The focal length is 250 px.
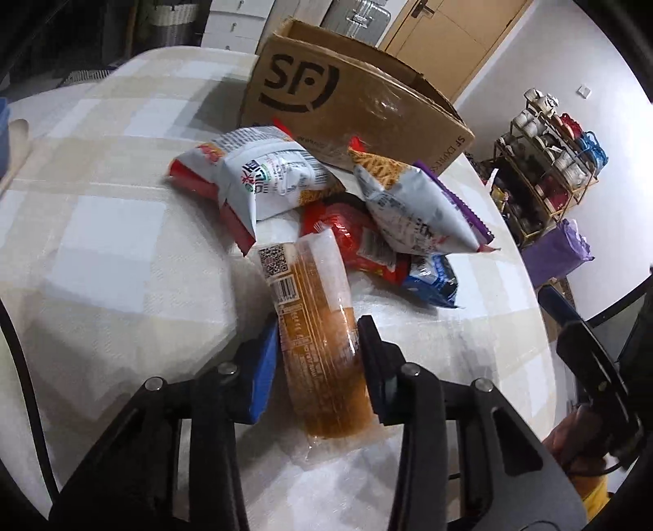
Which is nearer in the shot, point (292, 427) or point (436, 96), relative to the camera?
point (292, 427)

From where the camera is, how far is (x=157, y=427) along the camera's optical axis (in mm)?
48

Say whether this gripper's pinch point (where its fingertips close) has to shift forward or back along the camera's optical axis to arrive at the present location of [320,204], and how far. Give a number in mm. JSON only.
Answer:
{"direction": "forward", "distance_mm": 48}

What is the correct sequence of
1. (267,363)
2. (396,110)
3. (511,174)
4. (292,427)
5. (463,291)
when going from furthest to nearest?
(511,174)
(463,291)
(396,110)
(292,427)
(267,363)

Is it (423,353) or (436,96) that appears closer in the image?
(423,353)

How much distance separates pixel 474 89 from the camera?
209.4 cm

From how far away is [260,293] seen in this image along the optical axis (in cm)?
15.6

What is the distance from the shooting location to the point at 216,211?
17.2cm

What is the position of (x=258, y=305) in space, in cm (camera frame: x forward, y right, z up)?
(15.3, -3.8, -2.8)

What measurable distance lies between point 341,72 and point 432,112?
8.7cm

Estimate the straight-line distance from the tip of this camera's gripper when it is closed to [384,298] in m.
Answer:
0.082

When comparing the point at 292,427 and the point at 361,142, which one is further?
the point at 361,142

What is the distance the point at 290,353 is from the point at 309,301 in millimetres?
26

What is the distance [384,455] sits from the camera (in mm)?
131

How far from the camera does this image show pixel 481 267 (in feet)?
0.953

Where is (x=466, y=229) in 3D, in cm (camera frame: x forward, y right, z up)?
(13.7, 9.1, 1.9)

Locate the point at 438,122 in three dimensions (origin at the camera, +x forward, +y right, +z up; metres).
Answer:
(0.184, 0.107, 0.125)

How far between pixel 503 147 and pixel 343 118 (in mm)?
2216

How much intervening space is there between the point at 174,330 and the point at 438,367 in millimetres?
200

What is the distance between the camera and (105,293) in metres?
0.112

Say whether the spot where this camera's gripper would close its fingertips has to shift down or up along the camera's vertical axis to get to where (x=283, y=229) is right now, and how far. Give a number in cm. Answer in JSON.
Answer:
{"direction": "up", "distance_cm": 5.7}

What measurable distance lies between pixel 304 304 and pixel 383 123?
0.556 ft

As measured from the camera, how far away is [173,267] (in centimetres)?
14.1

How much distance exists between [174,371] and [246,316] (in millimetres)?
57

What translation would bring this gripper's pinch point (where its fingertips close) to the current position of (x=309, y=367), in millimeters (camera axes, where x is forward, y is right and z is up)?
(-26, -4, -12)

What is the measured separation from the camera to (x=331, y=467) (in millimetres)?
117

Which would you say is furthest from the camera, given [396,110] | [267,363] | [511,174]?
[511,174]
